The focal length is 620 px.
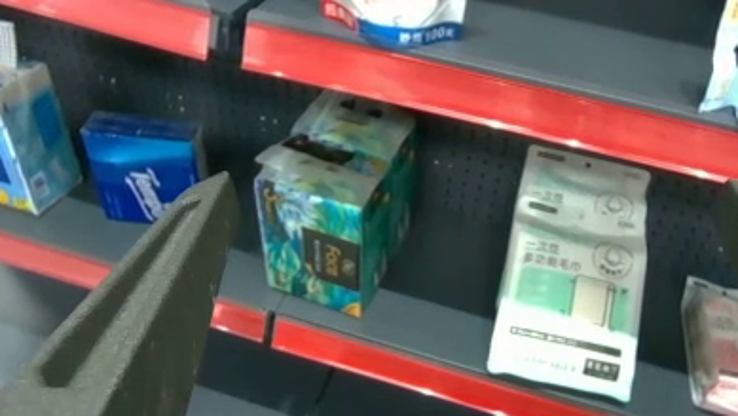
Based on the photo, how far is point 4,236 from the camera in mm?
883

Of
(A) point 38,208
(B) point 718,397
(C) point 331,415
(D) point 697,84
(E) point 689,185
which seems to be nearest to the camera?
(D) point 697,84

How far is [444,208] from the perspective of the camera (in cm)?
96.2

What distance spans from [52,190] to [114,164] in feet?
0.455

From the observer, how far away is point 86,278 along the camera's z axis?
860 mm

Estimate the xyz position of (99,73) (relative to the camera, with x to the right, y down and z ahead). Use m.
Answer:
(-0.409, -0.206, 1.013)

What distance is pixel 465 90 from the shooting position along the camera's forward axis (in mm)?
510

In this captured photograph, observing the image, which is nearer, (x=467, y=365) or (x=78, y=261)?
(x=467, y=365)

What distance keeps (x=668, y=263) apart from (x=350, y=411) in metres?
0.591

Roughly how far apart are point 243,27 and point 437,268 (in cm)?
44.5

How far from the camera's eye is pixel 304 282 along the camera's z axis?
0.798m

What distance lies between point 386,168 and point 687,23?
1.171 feet

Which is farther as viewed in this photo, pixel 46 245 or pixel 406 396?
pixel 406 396

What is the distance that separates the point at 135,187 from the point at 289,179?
0.276 m

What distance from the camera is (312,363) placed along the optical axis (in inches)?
45.98

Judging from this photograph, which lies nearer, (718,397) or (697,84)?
(697,84)

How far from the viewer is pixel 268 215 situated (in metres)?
0.746

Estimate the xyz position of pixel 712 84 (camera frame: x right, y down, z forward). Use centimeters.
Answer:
(27.1, -9.7, 46.5)

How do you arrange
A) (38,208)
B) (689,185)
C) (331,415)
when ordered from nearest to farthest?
(689,185) → (38,208) → (331,415)

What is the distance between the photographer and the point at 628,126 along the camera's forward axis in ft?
1.570

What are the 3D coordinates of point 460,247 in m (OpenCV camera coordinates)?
(0.137, 0.059, 0.904)

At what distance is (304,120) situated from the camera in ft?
2.584

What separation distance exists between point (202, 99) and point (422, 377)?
532 mm
